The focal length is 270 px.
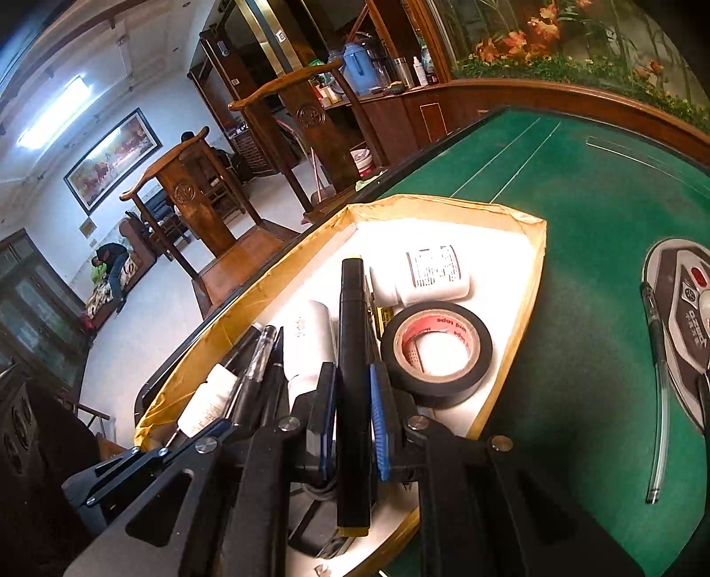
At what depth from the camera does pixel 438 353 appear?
15.0 cm

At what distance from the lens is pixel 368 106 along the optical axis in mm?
1243

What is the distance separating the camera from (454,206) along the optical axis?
17.5 cm

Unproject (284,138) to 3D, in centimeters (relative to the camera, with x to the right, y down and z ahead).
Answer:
(-93.9, -217.0, 316.5)

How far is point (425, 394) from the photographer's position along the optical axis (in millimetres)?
121

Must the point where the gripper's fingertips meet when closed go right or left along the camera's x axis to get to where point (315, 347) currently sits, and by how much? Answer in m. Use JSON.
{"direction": "left", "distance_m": 0.023}

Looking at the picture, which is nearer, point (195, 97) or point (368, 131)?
point (368, 131)

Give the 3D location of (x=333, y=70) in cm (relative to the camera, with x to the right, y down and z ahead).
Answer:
(-7.5, -83.4, 73.9)

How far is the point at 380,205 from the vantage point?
0.743 ft

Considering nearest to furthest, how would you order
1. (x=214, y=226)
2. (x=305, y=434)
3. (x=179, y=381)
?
(x=305, y=434), (x=179, y=381), (x=214, y=226)

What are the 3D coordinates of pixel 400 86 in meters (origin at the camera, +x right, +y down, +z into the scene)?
(0.239, -1.069, 1.053)

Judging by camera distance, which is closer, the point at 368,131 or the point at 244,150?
the point at 368,131

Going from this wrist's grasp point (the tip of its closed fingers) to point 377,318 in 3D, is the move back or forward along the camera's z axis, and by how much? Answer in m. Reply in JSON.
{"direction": "forward", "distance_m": 0.040}

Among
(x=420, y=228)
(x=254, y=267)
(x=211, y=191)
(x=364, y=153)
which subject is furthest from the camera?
(x=211, y=191)

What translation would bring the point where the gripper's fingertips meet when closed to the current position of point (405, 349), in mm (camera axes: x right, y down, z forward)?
(29, -7, 25)

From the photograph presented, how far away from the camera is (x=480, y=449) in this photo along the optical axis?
66 mm

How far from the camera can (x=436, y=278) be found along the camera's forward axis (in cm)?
15.9

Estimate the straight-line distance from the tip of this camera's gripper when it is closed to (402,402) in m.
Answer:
0.039

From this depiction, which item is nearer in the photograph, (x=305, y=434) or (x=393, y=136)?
(x=305, y=434)

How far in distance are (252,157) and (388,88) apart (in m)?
3.050

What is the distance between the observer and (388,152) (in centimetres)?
144.9

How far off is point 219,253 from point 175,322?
55.94 inches

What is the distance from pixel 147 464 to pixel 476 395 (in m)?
0.186

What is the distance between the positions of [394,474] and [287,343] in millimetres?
117

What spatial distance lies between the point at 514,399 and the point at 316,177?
2.676 meters

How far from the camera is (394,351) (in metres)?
0.139

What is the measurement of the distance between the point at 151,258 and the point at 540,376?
4515 millimetres
